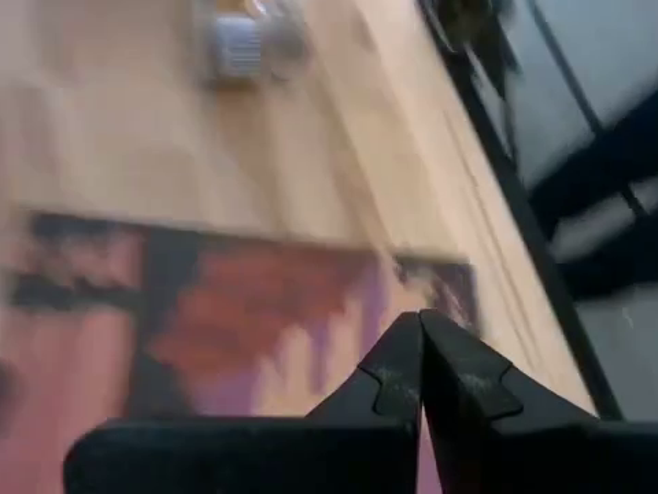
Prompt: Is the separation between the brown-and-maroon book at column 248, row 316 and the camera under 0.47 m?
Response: Yes

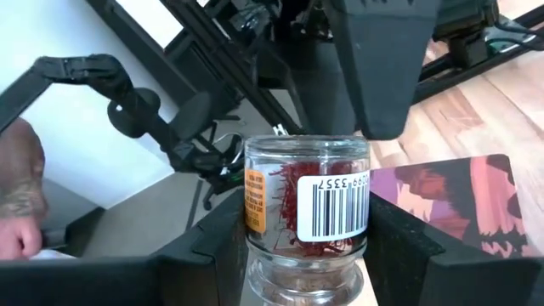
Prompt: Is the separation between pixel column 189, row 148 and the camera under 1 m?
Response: Yes

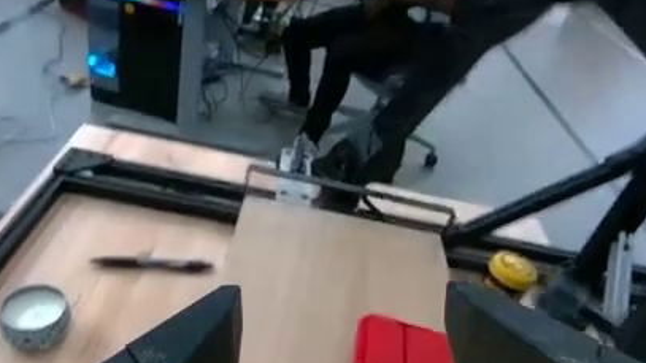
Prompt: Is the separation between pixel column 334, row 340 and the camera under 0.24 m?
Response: No

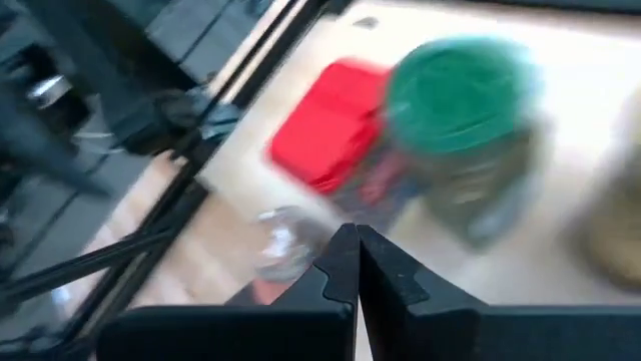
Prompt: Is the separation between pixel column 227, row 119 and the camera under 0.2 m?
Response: No

